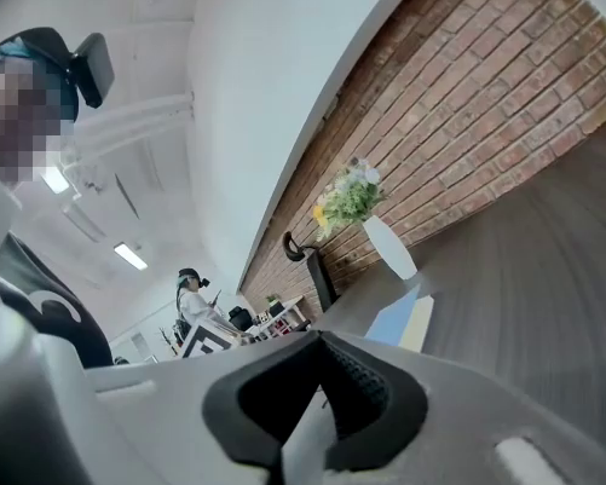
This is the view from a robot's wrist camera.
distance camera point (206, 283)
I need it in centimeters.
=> 145.3
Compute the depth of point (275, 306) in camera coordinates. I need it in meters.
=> 1.634
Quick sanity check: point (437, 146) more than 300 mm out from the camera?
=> yes
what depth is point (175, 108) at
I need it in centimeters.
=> 120.9
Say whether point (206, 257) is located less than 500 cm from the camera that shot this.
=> yes
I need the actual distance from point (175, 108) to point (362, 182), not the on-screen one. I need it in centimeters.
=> 179.2
